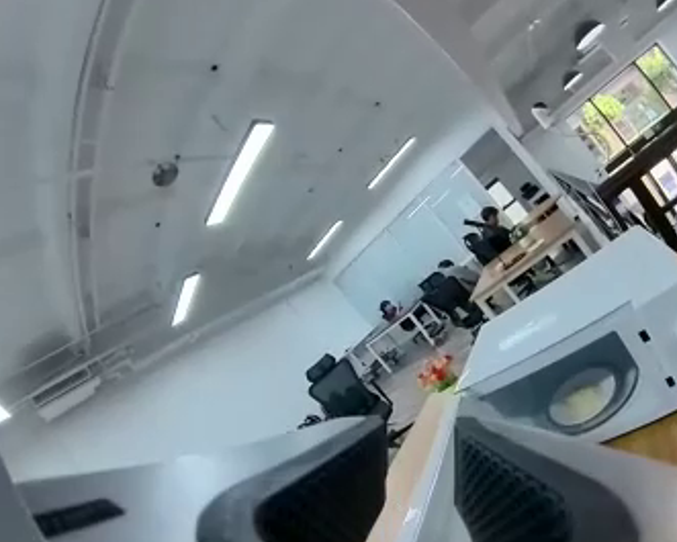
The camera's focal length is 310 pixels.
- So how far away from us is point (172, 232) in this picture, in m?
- 3.875 m, roughly.
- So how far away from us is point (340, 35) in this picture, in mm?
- Approximately 2738 mm.
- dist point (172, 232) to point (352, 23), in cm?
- Close to 316.7 cm.
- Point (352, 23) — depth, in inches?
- Close to 104.3 in.
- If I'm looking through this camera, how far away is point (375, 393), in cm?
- About 278.8 cm.
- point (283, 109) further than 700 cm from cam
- no
